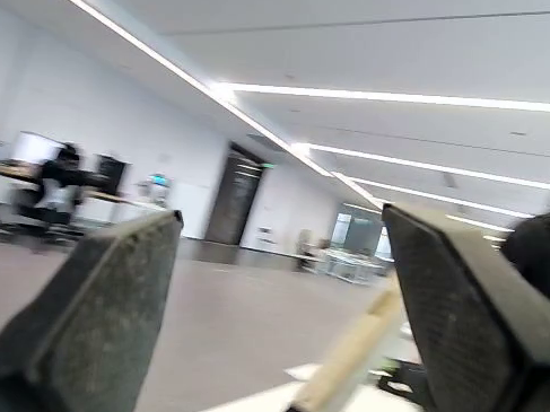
In camera coordinates, the spot at pixel (453,366) has a depth of 6.4 cm.
In camera coordinates, the spot at pixel (429,245) has a depth of 7.0 cm.
By my estimate, the spot at pixel (393,207) is 9.0 cm from the camera.
From where the picture was taken, the spot at pixel (97,233) is about 7.1 cm away.
The vector from the spot at pixel (97,233) to the spot at pixel (127,383) has a length of 3.2 cm.
The distance from the spot at pixel (453,366) to the spot at pixel (129,281) is 6.5 cm.
Looking through the camera, the spot at pixel (129,281) is about 7.1 cm away.
